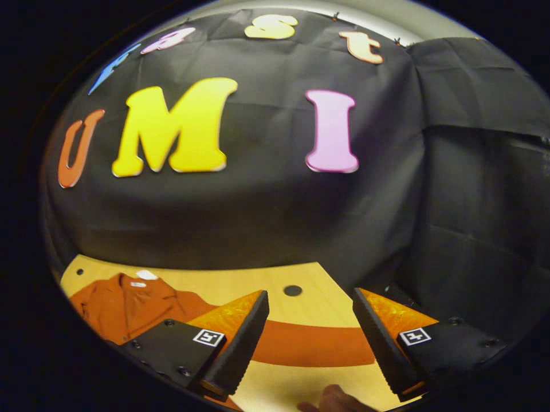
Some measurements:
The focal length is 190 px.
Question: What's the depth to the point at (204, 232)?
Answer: 52.4 cm

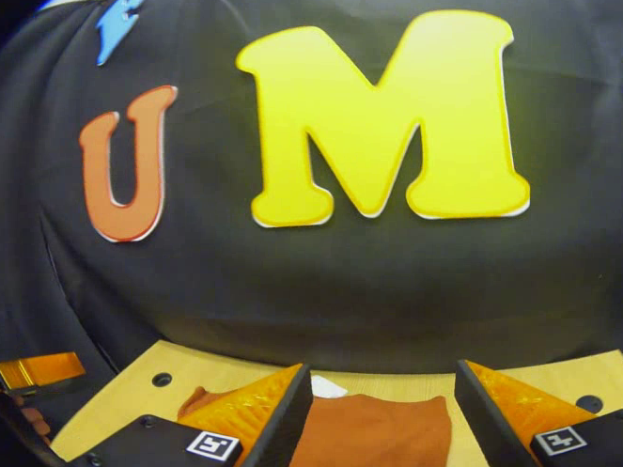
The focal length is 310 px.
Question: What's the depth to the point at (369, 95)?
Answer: 31.0 cm

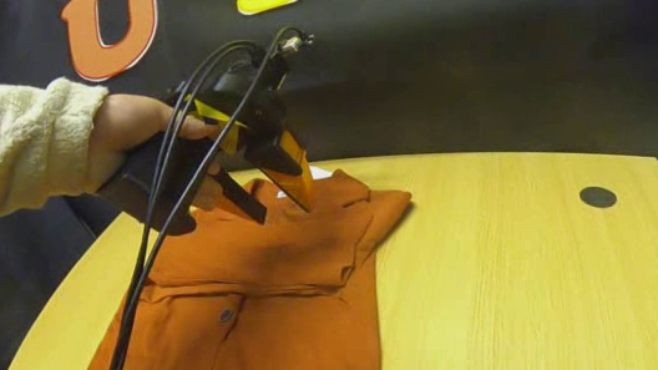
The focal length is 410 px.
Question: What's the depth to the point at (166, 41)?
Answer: 68.1 cm

